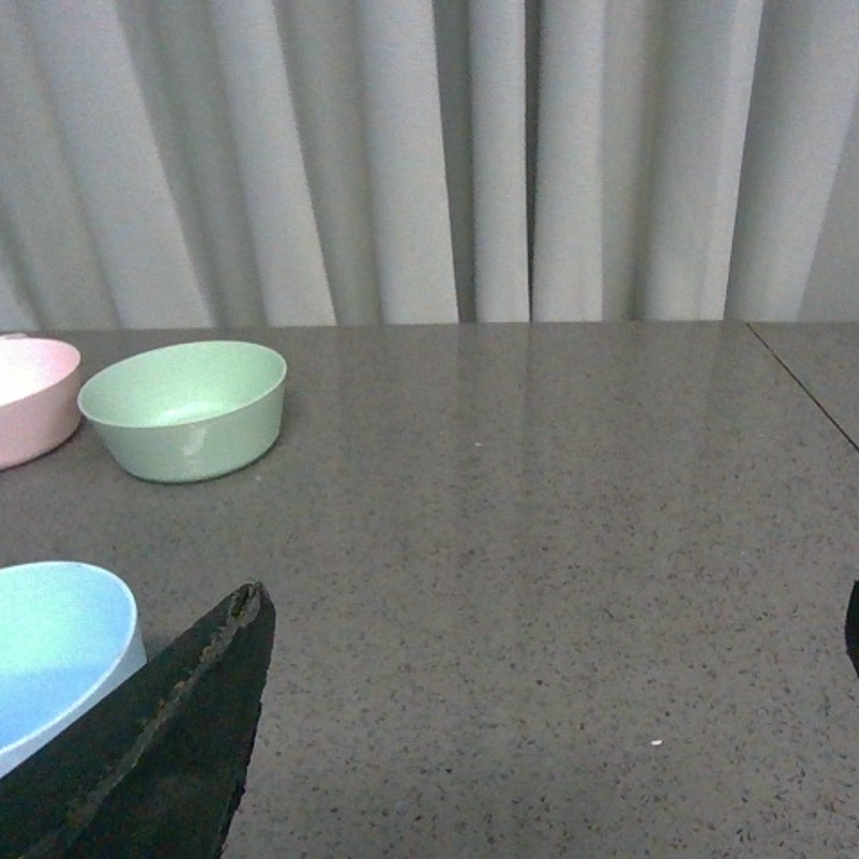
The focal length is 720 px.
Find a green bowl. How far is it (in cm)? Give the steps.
Location: (165, 437)
Opposite edges: (95, 426), (281, 399)
Apparent span = √((281 - 95)² + (426 - 399)²) = 188 px
Actual span ≈ 9.9 cm
Distance from the camera = focal length · actual span / apparent span = 720 · 9.9 / 188 = 37.9 cm
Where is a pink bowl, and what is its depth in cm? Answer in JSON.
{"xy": [18, 403], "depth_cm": 40.4}
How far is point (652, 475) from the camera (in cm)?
41.2
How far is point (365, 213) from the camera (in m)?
0.614
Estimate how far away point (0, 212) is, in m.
0.598
